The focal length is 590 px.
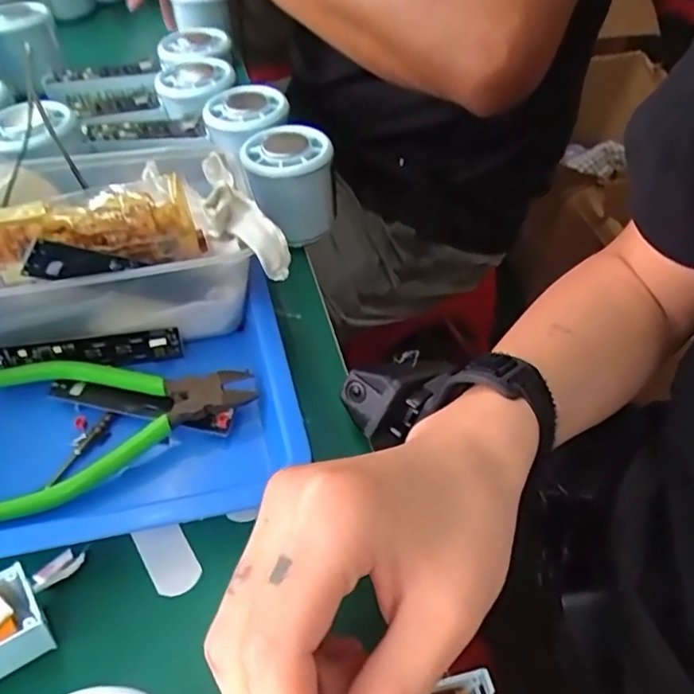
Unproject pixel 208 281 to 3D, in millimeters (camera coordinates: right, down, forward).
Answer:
(-69, -33, 297)

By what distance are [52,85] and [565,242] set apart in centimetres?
79.9

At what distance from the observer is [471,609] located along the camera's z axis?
0.179 meters

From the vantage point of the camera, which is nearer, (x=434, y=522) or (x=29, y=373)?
(x=434, y=522)

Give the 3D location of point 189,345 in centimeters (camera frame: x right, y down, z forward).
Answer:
(-8.7, -0.1, 32.4)

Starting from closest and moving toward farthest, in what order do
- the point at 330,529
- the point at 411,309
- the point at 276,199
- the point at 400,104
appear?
the point at 330,529 < the point at 276,199 < the point at 400,104 < the point at 411,309

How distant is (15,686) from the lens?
21.2 cm

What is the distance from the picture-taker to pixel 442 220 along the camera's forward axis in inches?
24.75

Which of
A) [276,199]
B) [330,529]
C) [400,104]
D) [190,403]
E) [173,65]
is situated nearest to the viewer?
[330,529]

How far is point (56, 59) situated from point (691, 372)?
59.3 cm

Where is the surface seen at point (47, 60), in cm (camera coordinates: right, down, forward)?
(-27.7, -26.5, 54.6)

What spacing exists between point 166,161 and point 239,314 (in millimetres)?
104

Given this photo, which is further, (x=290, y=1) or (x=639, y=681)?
(x=290, y=1)

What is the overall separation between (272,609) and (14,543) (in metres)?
0.125

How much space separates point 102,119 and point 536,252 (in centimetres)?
82.7

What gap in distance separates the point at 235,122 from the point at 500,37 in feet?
0.624

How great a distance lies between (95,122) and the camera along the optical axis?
0.418 m

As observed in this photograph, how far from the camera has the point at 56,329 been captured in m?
0.289

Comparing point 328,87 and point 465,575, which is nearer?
point 465,575

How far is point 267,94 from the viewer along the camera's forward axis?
1.338 ft

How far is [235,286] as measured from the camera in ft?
1.003

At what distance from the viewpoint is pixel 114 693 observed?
0.166 metres

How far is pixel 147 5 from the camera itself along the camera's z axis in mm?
648
